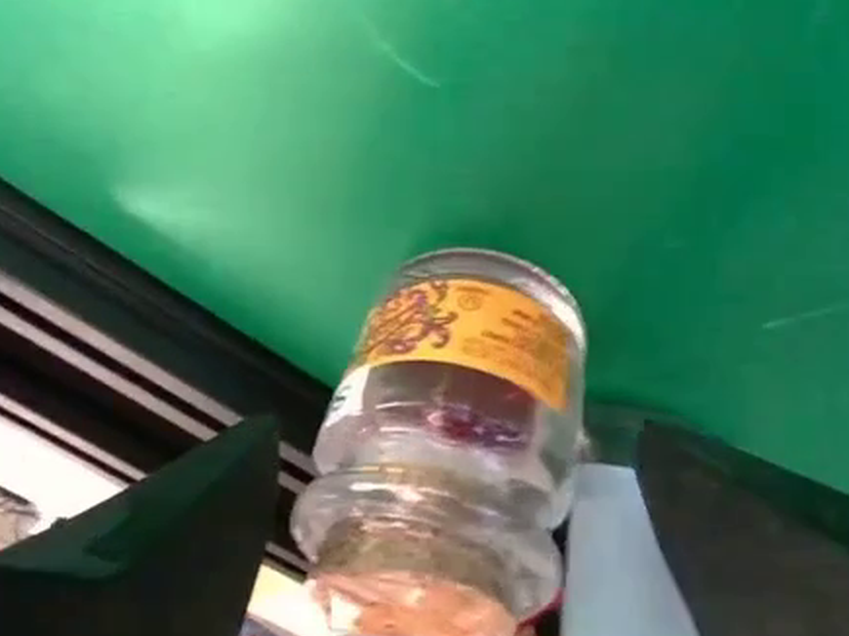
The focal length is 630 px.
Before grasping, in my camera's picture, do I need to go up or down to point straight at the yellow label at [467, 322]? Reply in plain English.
Per the wrist feed, pointing the jaws at the yellow label at [467, 322] needs a move up.

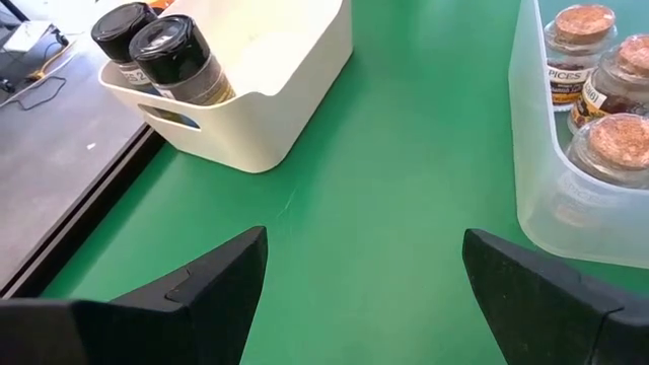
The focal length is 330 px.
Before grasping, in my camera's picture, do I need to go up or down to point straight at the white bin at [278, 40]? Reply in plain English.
Per the wrist feed, pointing the jaws at the white bin at [278, 40] needs a move up.

